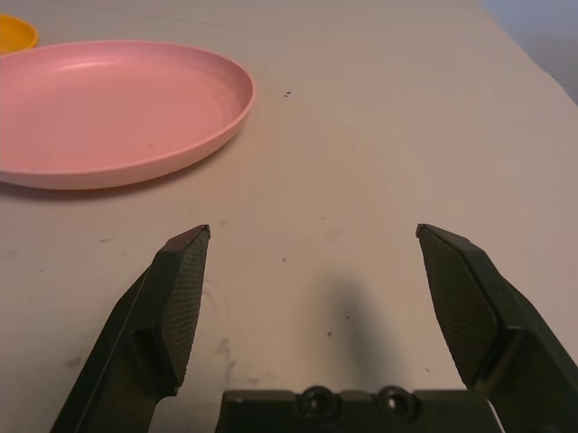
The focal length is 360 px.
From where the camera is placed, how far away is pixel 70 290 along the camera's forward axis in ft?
0.501

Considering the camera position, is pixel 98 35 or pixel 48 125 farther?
pixel 98 35

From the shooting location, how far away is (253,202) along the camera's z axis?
0.639ft

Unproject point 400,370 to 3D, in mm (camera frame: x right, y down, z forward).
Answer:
(46, 60, 137)

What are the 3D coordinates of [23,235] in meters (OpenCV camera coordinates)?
(-0.127, 0.010, 0.173)

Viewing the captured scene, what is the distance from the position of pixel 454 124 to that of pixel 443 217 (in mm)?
108

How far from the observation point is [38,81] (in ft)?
0.877

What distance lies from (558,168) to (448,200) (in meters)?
0.094

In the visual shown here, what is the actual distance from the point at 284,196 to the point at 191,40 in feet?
0.816

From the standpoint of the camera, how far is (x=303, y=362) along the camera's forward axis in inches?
5.42

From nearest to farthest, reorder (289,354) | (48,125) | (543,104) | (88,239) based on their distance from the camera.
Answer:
1. (289,354)
2. (88,239)
3. (48,125)
4. (543,104)

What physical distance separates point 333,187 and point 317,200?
1.6 centimetres

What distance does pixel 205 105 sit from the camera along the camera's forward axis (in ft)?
0.853

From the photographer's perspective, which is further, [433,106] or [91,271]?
[433,106]

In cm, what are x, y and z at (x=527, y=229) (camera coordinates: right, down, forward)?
(13.4, 0.7, 19.2)

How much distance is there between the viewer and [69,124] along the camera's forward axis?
23.7 cm

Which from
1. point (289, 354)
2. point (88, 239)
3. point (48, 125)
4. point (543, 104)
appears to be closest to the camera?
point (289, 354)

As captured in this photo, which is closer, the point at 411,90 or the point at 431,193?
the point at 431,193

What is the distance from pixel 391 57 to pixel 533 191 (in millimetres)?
205

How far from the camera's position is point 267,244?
0.176 m

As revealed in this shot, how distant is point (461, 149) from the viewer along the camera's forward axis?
0.243 metres

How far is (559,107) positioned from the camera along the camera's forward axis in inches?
11.61

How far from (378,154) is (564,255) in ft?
0.378
